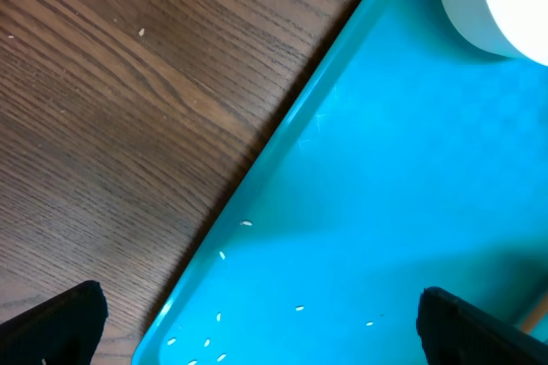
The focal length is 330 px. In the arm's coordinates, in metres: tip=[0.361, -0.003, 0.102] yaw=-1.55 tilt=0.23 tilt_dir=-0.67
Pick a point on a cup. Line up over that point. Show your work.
Cup: at (533, 29)
Going straight down, the gripper lands at: (234, 192)
Offset right in the image ~ 0.162 m
Offset up in the image ~ 0.092 m
Image right, in the arm's axes = (cos(yaw), sin(yaw)) = (cos(-1.55), sin(-1.55)) = (0.021, -1.000)
Image up, in the arm's axes = (-sin(yaw), cos(yaw)) = (1.000, 0.021)
Move = offset right * image right + offset up * image up = 0.162 * (0.021, -1.000) + 0.092 * (1.000, 0.021) = (0.095, -0.160) m
Target = tip + move = (0.361, -0.003) + (0.095, -0.160) = (0.456, -0.163) m
Distance to move = sqrt(0.095**2 + (-0.160)**2) = 0.186 m
Lined up to begin with (within 0.02 m)? 0.186 >= 0.02, so no
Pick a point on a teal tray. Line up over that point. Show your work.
Teal tray: at (411, 192)
Going straight down, the gripper lands at: (234, 192)
Offset right in the image ~ 0.114 m
Offset up in the image ~ -0.003 m
Image right, in the arm's axes = (cos(yaw), sin(yaw)) = (cos(-1.55), sin(-1.55)) = (0.021, -1.000)
Image up, in the arm's axes = (-sin(yaw), cos(yaw)) = (1.000, 0.021)
Move = offset right * image right + offset up * image up = 0.114 * (0.021, -1.000) + (-0.003) * (1.000, 0.021) = (-0.001, -0.114) m
Target = tip + move = (0.361, -0.003) + (-0.001, -0.114) = (0.360, -0.117) m
Distance to move = sqrt((-0.001)**2 + (-0.114)**2) = 0.114 m
Lined up to begin with (within 0.02 m)? 0.114 >= 0.02, so no
